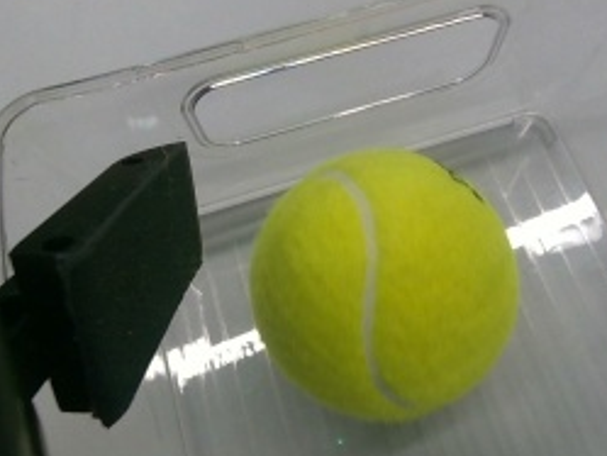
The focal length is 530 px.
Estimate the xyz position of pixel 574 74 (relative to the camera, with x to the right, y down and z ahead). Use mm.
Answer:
(104, -59, 190)

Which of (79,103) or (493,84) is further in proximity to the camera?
(493,84)

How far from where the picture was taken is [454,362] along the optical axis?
4.79 inches

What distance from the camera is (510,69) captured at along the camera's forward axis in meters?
0.194

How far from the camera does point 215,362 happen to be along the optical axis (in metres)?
0.165

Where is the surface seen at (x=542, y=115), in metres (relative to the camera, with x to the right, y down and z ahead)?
(0.088, -0.042, 0.185)

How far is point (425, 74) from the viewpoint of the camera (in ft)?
0.642

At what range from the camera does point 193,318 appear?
17.1 cm

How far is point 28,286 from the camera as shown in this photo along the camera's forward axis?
7.2cm

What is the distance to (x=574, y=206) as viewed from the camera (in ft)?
0.564

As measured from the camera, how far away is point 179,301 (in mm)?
98

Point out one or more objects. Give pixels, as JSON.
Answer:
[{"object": "clear tray", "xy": [539, 230]}]

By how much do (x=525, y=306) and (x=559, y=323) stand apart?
1.2 cm

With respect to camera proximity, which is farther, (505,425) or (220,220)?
(220,220)

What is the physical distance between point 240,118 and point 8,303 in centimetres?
13.2

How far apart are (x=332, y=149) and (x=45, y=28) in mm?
131

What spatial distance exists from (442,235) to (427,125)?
0.081m

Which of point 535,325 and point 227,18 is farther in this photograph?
point 227,18
